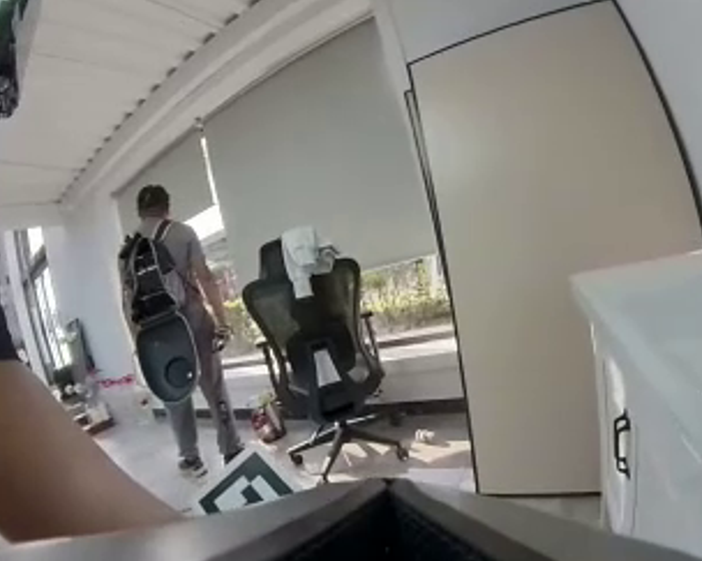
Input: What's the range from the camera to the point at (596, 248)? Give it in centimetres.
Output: Roughly 97.9 cm.
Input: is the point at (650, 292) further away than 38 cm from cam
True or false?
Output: True.
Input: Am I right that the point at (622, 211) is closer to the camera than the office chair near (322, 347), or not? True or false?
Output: True.
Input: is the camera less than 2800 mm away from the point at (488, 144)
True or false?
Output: True.
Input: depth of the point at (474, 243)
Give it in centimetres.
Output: Roughly 121.6 cm.
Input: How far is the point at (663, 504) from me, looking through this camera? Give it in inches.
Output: Roughly 10.6 in.
